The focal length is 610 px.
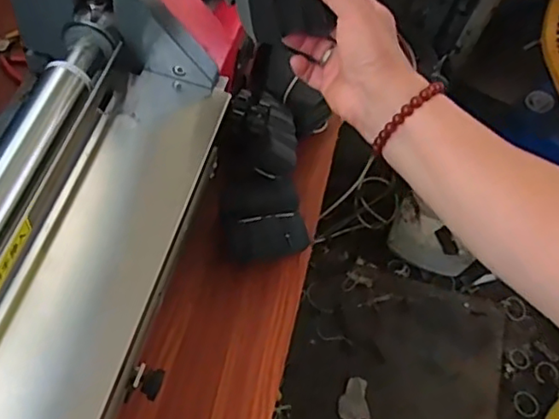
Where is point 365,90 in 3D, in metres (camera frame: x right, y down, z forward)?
(0.061, -0.087, 0.453)

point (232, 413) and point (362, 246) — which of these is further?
point (362, 246)

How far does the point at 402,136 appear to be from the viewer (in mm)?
441

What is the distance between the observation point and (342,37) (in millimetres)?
457

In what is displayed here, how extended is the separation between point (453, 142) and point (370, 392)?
1.003 metres

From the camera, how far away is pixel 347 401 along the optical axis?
1326 millimetres

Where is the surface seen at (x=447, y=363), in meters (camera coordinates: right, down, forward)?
(0.368, 0.343, 1.413)

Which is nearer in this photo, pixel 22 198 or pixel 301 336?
pixel 22 198

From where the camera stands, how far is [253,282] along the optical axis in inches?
26.55

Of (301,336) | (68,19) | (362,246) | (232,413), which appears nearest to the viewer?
(68,19)

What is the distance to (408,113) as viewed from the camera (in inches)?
17.15

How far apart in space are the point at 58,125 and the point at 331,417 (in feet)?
3.331

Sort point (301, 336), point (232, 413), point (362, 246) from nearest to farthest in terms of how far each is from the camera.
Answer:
point (232, 413) → point (301, 336) → point (362, 246)

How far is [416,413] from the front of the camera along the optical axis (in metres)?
1.326

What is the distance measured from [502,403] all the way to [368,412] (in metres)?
0.305

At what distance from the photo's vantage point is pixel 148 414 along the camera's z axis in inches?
22.87

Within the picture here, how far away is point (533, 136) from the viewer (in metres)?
1.329

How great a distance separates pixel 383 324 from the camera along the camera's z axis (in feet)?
4.739

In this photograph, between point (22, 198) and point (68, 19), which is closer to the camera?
point (22, 198)

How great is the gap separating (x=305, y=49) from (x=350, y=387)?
3.161 feet

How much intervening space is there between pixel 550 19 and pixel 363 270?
712mm

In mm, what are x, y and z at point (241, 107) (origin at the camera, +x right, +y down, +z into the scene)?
(-38, -97, 577)

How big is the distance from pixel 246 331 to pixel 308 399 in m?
0.731
